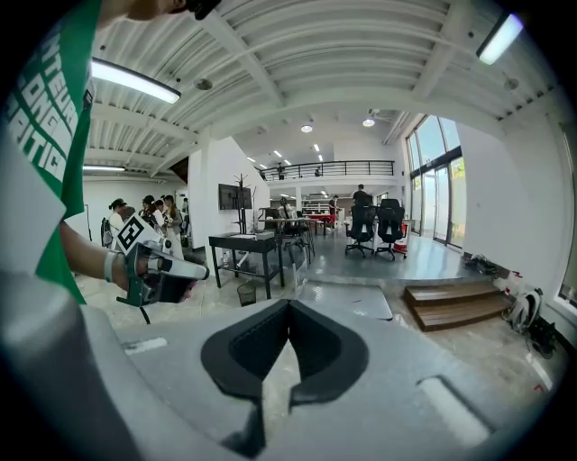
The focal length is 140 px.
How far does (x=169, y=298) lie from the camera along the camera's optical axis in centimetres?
19.0

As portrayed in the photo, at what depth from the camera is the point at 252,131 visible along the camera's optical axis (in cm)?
648.4

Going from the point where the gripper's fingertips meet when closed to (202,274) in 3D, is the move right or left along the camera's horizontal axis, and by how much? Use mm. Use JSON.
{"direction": "left", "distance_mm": 143}

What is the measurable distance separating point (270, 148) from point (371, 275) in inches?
319.40

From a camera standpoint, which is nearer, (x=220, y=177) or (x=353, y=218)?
(x=353, y=218)

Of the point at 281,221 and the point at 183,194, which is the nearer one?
the point at 281,221

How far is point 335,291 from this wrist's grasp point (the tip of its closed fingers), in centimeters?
175.9

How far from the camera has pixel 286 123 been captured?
244.77 inches

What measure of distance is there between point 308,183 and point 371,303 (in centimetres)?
688.4

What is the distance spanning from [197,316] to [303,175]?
7773 mm

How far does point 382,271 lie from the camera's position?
5.898 ft

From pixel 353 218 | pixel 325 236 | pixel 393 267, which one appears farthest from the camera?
pixel 325 236

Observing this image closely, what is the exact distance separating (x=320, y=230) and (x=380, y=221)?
3.446m

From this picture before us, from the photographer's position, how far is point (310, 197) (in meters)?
7.660

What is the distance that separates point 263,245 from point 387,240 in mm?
2231

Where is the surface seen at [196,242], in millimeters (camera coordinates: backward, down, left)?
(-2872, 233, 2211)

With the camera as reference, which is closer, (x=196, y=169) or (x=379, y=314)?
(x=379, y=314)

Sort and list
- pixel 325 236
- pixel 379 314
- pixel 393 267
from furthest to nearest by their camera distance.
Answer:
pixel 325 236 → pixel 393 267 → pixel 379 314

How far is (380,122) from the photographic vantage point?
4970mm

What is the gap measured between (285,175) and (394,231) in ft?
22.648

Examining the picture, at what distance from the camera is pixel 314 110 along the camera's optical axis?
4.964ft

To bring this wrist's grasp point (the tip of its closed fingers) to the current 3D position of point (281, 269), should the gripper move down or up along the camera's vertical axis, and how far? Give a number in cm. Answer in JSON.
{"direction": "down", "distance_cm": 50.4}

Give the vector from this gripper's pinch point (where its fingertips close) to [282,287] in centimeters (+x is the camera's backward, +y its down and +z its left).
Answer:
(-194.4, 81.0, 10.9)

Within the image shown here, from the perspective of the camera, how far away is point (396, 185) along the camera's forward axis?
5.762 m

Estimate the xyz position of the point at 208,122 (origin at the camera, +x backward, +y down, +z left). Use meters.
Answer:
(-1.853, -2.025, 1.480)

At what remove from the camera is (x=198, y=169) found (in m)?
2.700

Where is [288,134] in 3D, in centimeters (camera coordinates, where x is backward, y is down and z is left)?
(-653.6, -541.3, 5.8)
